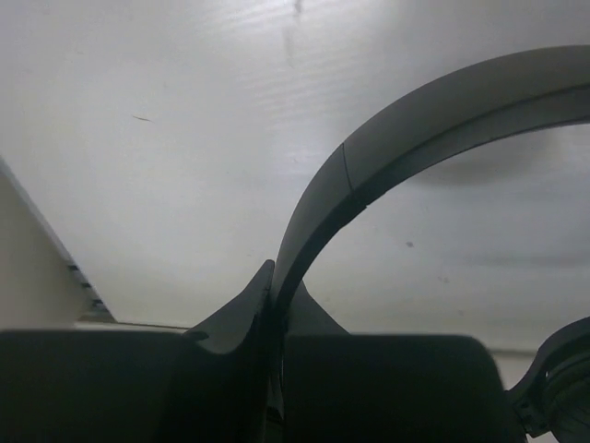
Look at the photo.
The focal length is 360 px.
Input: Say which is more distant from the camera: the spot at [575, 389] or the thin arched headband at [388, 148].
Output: the spot at [575, 389]
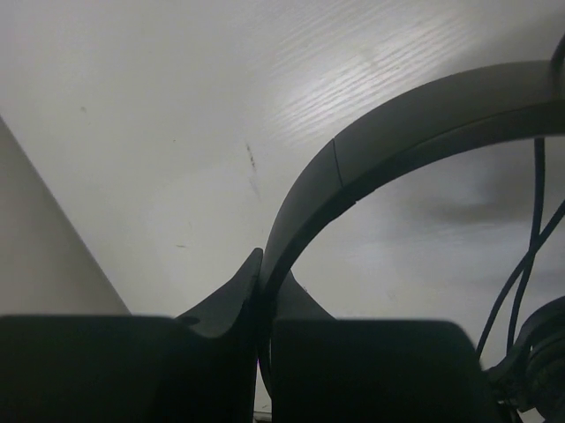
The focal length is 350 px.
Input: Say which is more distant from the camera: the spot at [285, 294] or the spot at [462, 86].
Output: the spot at [285, 294]
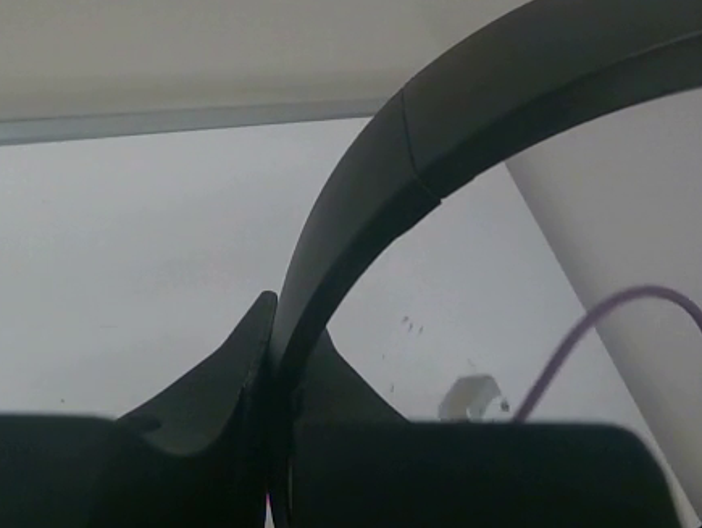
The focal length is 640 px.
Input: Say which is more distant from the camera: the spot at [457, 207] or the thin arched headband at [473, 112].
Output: the spot at [457, 207]
